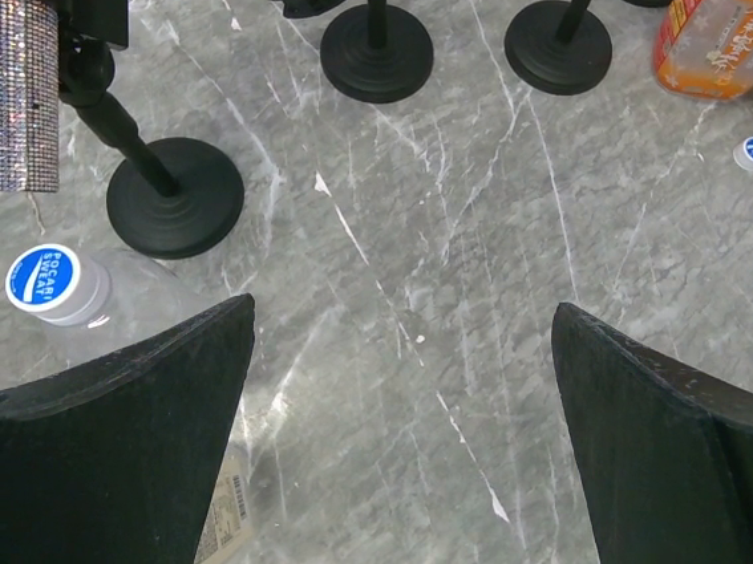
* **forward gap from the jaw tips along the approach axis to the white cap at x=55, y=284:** 1.5 in
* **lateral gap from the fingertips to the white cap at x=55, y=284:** 5.7 in left
